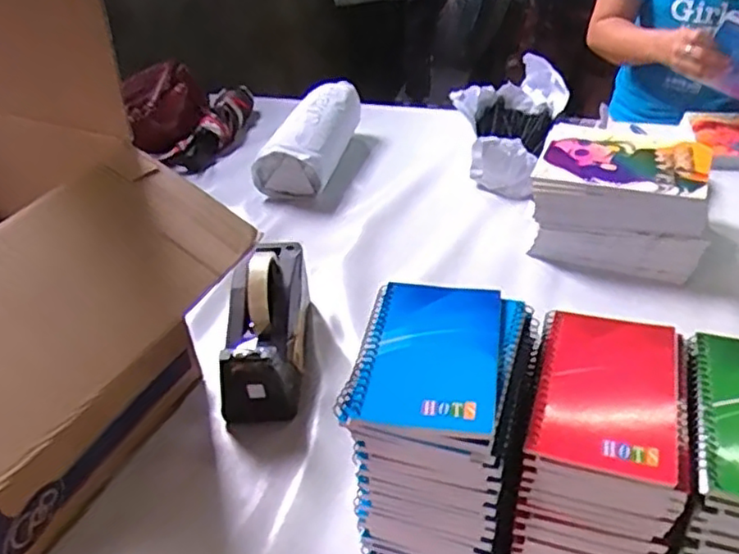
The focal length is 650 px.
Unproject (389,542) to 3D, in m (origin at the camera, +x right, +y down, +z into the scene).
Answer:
(0.014, 0.183, 0.445)

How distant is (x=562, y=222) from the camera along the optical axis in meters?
0.80

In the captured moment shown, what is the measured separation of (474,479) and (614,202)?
496 mm

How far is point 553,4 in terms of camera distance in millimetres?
1914

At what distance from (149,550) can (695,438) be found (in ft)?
1.49

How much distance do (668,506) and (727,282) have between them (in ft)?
1.64

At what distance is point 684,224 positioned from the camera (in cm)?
75.6

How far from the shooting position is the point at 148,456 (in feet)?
2.10

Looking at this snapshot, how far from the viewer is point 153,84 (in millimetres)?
1076

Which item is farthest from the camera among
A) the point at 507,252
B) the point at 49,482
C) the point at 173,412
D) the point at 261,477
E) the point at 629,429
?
the point at 507,252

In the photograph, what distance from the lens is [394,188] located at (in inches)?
40.07

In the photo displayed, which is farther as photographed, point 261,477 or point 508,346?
point 261,477

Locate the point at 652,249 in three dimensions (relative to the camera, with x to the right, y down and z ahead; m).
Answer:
(0.342, -0.033, 0.782)

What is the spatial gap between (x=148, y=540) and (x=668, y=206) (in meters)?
0.66

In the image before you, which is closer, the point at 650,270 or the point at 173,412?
the point at 173,412

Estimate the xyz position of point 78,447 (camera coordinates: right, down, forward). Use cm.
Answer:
(-25.5, 14.9, 56.7)

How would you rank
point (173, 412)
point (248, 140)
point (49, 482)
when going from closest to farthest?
point (49, 482) → point (173, 412) → point (248, 140)

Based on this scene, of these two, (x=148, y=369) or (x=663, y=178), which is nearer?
(x=148, y=369)

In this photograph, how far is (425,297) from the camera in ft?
1.49

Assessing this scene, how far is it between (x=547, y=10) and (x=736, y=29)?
1.12 meters

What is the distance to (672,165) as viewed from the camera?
78.7 cm

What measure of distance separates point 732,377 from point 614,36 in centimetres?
90.5

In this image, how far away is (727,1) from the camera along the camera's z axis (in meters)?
1.07
